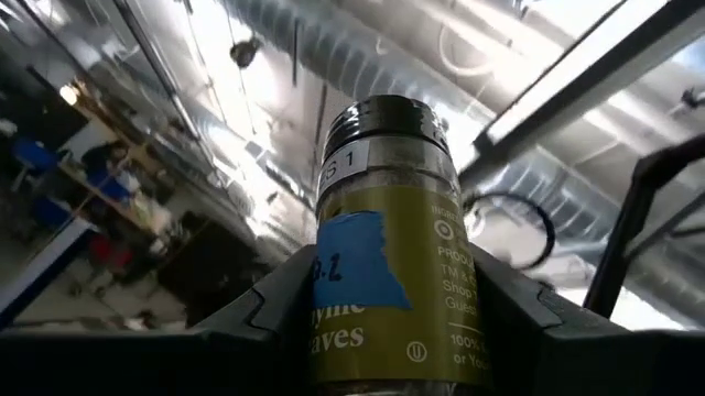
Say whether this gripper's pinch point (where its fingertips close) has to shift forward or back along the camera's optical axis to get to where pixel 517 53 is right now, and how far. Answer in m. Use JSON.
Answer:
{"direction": "forward", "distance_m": 2.620}

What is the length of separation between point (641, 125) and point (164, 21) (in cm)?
436.2

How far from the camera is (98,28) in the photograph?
3.785 metres

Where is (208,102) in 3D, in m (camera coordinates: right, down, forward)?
(-1.761, -1.188, 4.280)

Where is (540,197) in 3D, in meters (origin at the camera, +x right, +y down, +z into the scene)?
(1.581, -0.034, 3.030)

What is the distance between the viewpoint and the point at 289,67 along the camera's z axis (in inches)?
141.26

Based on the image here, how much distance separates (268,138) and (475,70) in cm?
251.3

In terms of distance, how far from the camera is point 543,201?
9.914 ft

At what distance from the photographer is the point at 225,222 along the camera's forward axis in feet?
15.363

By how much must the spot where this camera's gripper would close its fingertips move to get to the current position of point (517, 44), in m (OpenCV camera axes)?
(1.219, -1.210, 2.575)

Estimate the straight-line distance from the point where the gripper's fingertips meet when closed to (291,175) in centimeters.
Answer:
465.3

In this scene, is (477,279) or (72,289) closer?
(477,279)

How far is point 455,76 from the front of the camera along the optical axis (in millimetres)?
3039

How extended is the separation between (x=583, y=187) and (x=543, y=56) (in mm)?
1161

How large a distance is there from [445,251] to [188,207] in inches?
194.03

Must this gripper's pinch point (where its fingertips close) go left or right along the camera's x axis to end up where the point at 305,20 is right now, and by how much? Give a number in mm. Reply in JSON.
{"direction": "left", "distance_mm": 453}

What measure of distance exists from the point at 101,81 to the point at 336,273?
17.244 feet

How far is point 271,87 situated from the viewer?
150.39 inches

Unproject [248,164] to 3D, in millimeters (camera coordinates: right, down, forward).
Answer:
(-1400, -486, 4687)

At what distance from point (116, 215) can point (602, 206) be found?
501.8 centimetres

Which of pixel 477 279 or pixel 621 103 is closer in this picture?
pixel 477 279

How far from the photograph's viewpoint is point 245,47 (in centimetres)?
359.6

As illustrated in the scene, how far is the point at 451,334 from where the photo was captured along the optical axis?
0.070 m

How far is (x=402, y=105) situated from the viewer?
109 mm

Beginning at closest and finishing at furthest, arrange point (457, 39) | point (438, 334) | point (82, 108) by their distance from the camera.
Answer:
point (438, 334) < point (457, 39) < point (82, 108)

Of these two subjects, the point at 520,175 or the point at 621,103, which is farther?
the point at 520,175

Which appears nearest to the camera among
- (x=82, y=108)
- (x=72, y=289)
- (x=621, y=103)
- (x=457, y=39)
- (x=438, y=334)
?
(x=438, y=334)
